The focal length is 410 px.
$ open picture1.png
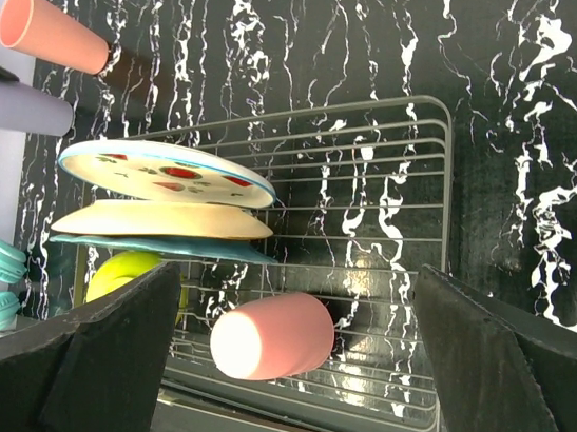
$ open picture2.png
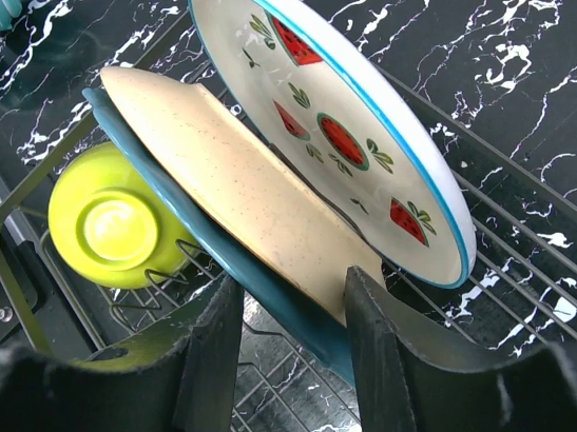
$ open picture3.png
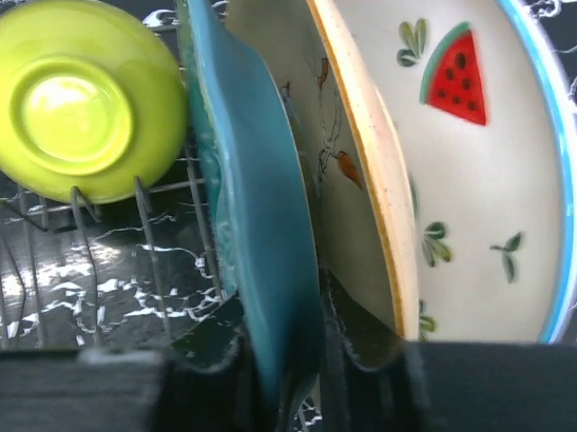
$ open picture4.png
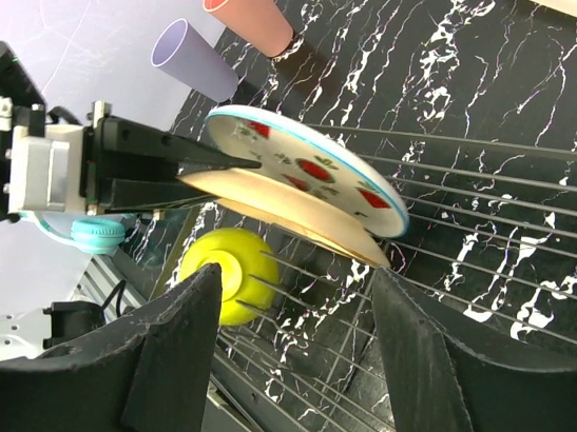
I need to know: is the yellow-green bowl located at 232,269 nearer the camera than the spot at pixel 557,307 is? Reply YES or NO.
NO
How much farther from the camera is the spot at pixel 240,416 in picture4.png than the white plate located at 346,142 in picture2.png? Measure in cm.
24.3 cm
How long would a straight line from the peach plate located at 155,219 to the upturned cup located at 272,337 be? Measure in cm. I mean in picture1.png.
12.9 cm
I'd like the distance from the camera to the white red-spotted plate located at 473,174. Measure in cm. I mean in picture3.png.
14.8 cm
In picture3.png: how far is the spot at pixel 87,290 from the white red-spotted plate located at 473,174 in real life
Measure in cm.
23.5 cm
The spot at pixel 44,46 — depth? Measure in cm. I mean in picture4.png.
66.8 cm
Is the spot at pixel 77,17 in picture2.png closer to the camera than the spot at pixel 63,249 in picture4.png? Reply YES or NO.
YES
